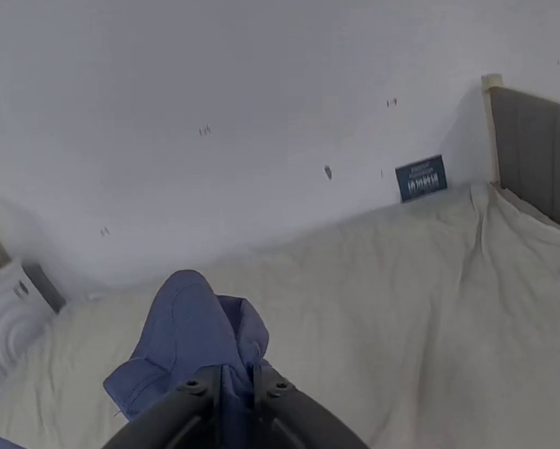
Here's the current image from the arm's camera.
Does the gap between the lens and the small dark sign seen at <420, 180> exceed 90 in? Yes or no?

No.

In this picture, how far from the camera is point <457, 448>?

About 32.9 cm.

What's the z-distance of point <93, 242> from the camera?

I'd say 126.1 cm.

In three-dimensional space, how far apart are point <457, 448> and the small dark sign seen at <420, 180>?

Best guess: 85.6 cm.

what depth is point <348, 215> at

Around 108.5 cm.

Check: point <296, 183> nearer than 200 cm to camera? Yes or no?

Yes.

